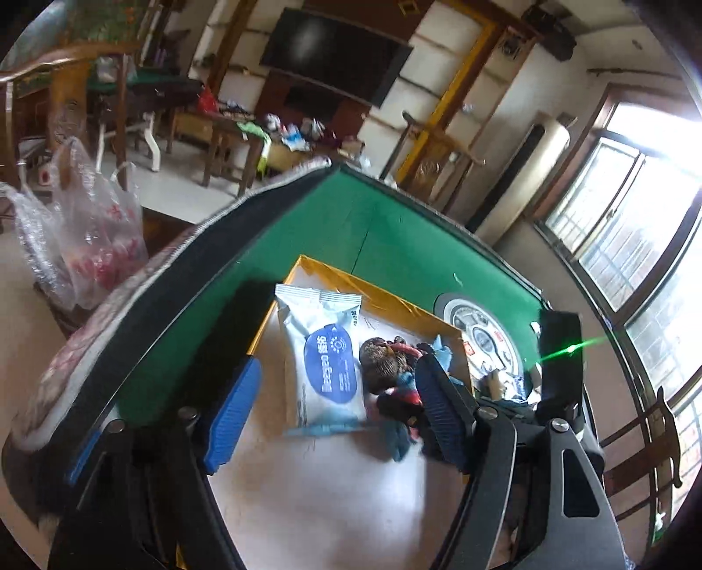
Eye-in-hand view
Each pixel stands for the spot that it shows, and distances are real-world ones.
<question>distance pixel (389,385) and pixel (116,210)</question>
<answer>53.7 cm.</answer>
<question>distance pixel (143,116) and pixel (145,366)</question>
<answer>200.7 cm.</answer>
<question>distance pixel (455,194) and pixel (416,89)</question>
<answer>138.6 cm.</answer>
<question>Say which is more distant from the camera: pixel (455,194) or pixel (145,366).</question>
<answer>Pixel (455,194).</answer>
<question>Find the depth of pixel (416,89).</question>
<answer>179.0 cm.</answer>
<question>I need to know which of pixel (143,116) and pixel (490,103) is farther from the camera.</question>
<answer>Pixel (490,103).</answer>
<question>What depth would a depth sensor at the camera report for pixel (116,210)?</question>
<answer>36.7 cm.</answer>
